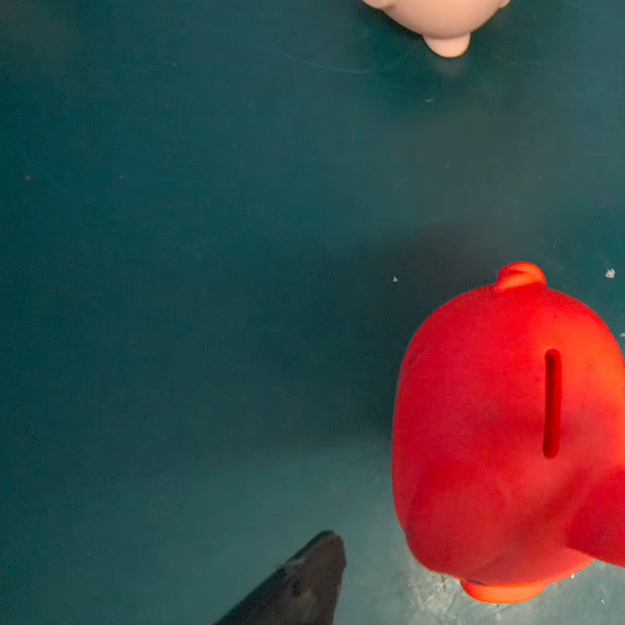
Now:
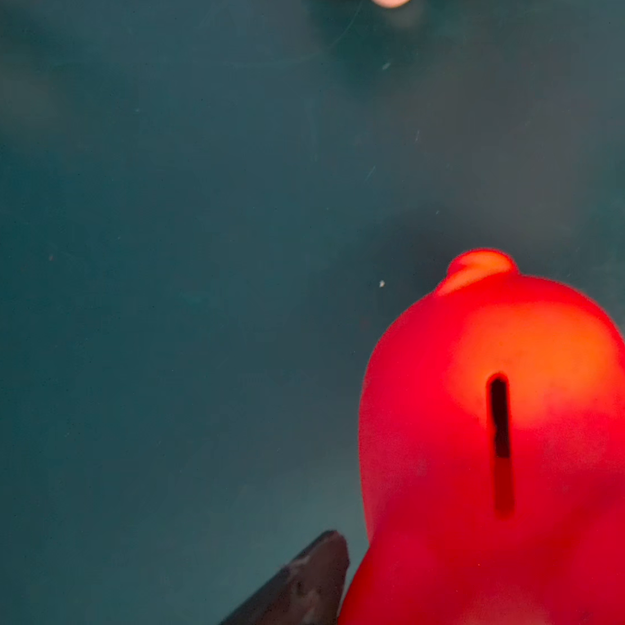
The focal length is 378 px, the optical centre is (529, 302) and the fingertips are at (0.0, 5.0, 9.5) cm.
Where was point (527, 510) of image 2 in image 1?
[566, 455]
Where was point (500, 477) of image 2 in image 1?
[547, 425]
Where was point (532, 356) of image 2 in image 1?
[576, 343]
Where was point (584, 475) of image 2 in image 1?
[604, 438]
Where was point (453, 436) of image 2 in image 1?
[521, 387]
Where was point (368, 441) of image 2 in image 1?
[438, 383]
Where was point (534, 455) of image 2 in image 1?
[574, 413]
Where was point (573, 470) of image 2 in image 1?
[598, 432]
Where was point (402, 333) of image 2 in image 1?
[470, 312]
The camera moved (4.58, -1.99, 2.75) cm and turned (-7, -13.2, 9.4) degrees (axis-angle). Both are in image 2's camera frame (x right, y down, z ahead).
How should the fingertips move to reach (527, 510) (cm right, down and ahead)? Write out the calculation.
Match in image 1: (566, 455)
Lens distortion: small
Corrected for the turn = (566, 455) rotated by (7, 13.2, -9.4) degrees = (676, 395)
Disparity in x = 676 - 527 = 149 px
Pixels from centre = 676 - 529 = 147 px
Depth = (focal length * move right - pixels from centre * move ahead) / disparity = (378 * 4.58 - 147 * 2.75) / 149 = (1731.24 - 404.25) / 149 = 1326.99 / 149 = 8.9 cm
Right of the camera: about -0.1 cm
Down from the camera: about 4.6 cm
From the fingertips = (right, down, depth) - fingertips = (-0.1, 4.6, 8.9) - (0.0, 5.0, 9.5) = (-0.1, -0.4, -0.6) cm
Between the fingers? yes
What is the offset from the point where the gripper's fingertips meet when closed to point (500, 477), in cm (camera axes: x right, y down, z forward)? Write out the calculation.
Match in image 1: (547, 425)
Lens distortion: small
Corrected for the turn = (547, 425) rotated by (7, 13.2, -9.4) degrees = (651, 368)
Disparity in x = 651 - 500 = 151 px
Pixels from centre = 651 - 529 = 122 px
Depth = (focal length * move right - pixels from centre * move ahead) / disparity = (378 * 4.58 - 122 * 2.75) / 151 = (1731.24 - 335.5) / 151 = 1395.74 / 151 = 9.2 cm
Right of the camera: about -0.7 cm
Down from the camera: about 4.0 cm
From the fingertips = (right, down, depth) - fingertips = (-0.7, 4.0, 9.2) - (0.0, 5.0, 9.5) = (-0.7, -1.0, -0.3) cm
Between the fingers? maybe
